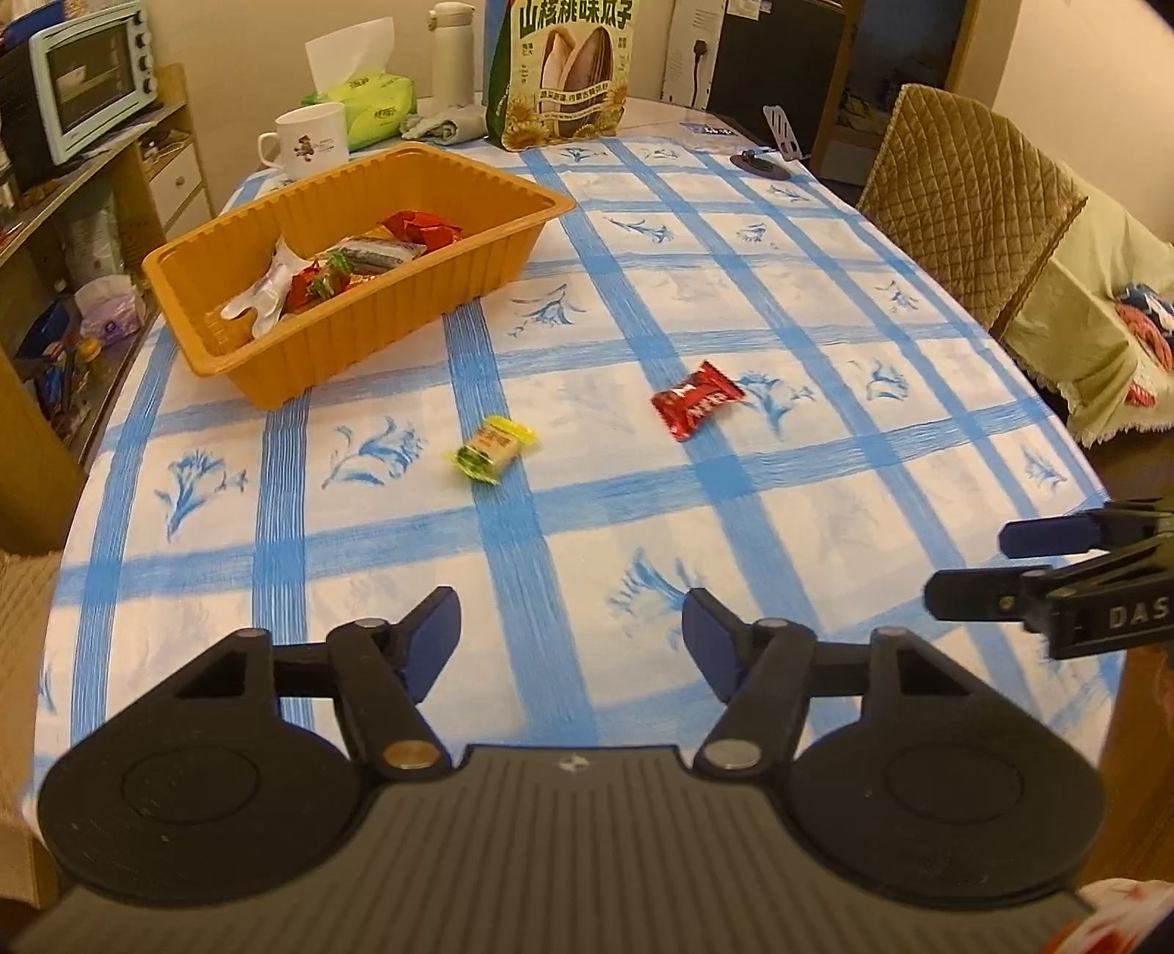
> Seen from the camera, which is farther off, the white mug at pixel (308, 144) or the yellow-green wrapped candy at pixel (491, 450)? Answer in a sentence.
The white mug is more distant.
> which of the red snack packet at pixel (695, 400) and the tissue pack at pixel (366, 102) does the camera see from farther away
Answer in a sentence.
The tissue pack is the more distant one.
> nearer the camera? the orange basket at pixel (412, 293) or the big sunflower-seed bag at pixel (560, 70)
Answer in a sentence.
The orange basket sits closer.
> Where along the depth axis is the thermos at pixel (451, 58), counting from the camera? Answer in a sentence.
It's 64.8cm away.
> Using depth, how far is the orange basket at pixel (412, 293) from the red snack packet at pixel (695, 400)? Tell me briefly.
Looks like 18.4cm.
